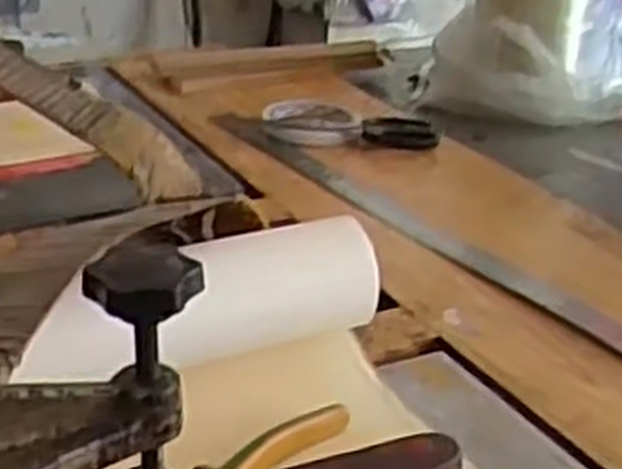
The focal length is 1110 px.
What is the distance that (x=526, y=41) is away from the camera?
3.727 ft

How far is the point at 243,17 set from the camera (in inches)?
73.07

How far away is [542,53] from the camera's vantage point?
1.14m

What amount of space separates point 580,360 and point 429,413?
0.12 meters

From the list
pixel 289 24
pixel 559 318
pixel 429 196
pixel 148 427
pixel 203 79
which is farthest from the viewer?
pixel 289 24

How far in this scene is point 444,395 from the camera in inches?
25.41

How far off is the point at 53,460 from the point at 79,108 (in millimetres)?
492

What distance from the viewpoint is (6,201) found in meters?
0.92

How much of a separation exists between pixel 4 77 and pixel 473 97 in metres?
0.53

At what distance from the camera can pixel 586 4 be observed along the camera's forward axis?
1189 mm

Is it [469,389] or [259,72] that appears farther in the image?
[259,72]

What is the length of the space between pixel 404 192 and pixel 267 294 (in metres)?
0.38

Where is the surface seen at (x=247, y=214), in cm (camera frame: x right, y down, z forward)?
(-3.8, -1.2, 66.6)

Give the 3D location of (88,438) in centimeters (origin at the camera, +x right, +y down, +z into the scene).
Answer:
(-7.0, 6.4, 34.3)

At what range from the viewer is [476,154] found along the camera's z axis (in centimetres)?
102.5

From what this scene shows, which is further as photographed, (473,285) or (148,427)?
(473,285)

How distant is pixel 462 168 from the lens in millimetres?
1018

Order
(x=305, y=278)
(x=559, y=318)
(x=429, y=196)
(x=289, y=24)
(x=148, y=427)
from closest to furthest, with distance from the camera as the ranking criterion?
1. (x=148, y=427)
2. (x=305, y=278)
3. (x=559, y=318)
4. (x=429, y=196)
5. (x=289, y=24)

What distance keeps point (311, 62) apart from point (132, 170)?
56.2 centimetres

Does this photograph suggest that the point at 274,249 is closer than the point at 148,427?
No

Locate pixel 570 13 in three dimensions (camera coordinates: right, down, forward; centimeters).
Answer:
(27.1, -23.1, 117.7)

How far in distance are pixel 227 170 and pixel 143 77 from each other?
303 millimetres

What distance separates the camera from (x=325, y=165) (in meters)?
1.05
